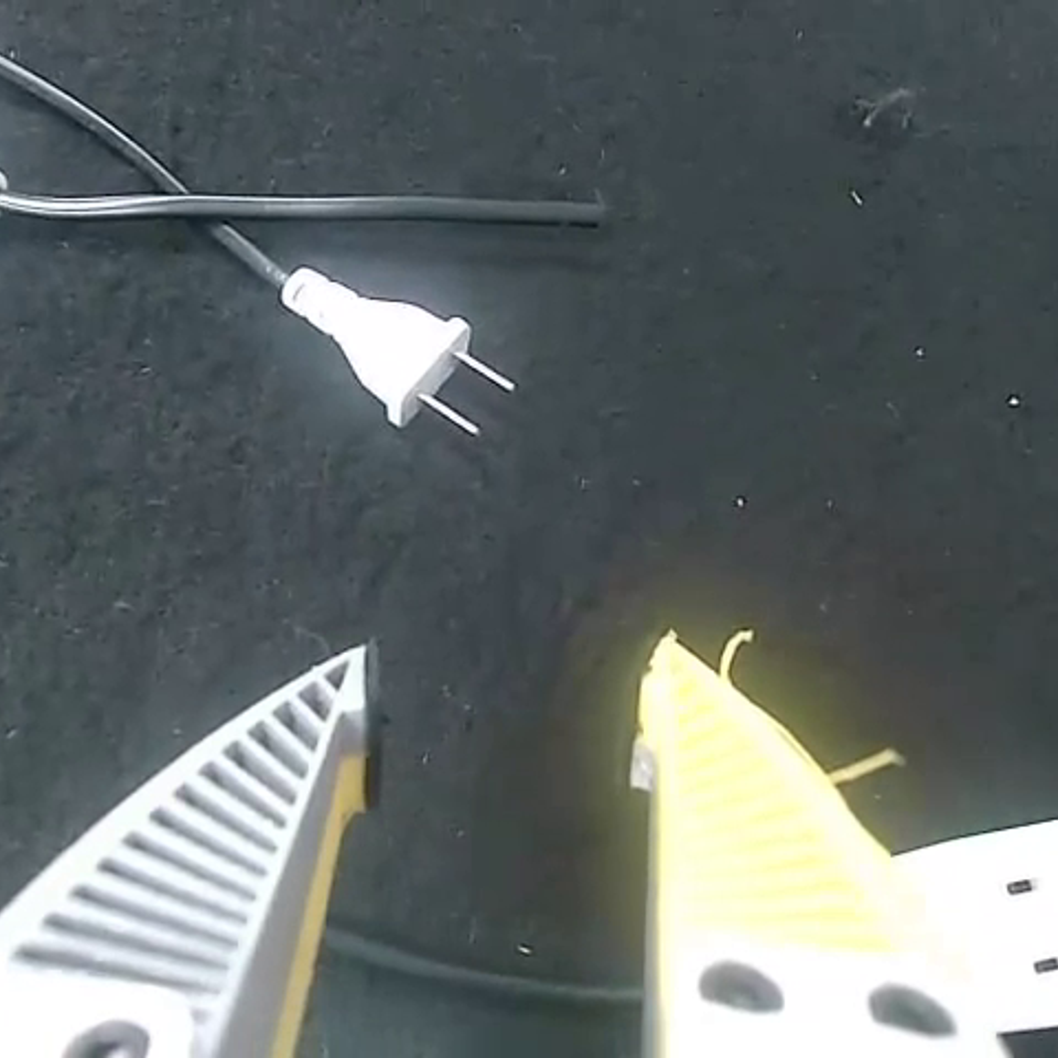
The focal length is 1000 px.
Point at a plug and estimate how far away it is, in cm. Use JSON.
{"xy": [402, 351], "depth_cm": 21.9}
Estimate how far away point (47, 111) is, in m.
0.254
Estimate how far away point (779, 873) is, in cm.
8.9
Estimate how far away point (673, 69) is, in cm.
27.3
